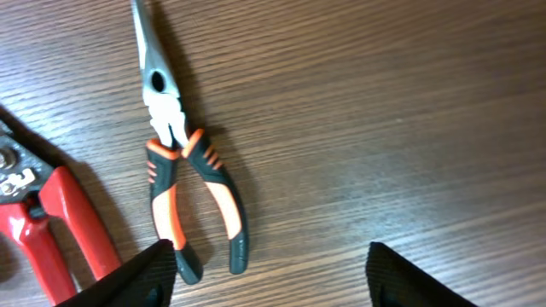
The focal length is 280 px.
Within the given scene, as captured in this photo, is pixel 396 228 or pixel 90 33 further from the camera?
pixel 396 228

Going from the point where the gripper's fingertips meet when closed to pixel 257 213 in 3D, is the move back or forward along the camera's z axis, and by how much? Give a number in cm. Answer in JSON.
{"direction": "forward", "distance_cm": 8.4}

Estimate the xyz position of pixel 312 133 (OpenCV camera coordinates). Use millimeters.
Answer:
(26, -12, 171)

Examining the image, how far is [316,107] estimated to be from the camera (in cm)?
16.8

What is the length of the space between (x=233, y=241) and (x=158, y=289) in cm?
8.3

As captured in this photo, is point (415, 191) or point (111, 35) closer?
point (111, 35)

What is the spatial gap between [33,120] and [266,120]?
0.448 feet

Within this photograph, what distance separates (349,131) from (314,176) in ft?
0.116

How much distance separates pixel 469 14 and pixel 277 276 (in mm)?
203

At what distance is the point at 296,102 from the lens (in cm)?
16.7

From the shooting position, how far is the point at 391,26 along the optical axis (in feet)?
0.530

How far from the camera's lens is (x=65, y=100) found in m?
0.159

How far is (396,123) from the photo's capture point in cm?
17.3

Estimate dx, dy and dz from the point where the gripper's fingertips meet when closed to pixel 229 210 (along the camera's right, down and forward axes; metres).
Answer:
(-0.023, -0.002, 0.064)

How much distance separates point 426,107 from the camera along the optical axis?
0.172 m

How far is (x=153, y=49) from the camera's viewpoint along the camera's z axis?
145mm

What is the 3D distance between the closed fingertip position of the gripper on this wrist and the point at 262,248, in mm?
93

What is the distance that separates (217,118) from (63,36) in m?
0.096

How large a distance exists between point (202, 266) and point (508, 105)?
0.734 ft

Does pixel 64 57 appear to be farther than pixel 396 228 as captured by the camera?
No

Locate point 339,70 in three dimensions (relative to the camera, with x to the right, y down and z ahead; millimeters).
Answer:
(41, -49, 165)

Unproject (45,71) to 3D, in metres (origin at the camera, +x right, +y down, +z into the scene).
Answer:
(-0.128, -0.046, 0.156)

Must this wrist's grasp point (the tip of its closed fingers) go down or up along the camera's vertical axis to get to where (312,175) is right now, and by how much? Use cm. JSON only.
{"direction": "up", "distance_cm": 2.0}

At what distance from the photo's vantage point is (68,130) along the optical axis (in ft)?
0.533

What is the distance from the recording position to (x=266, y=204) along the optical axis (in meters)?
0.178
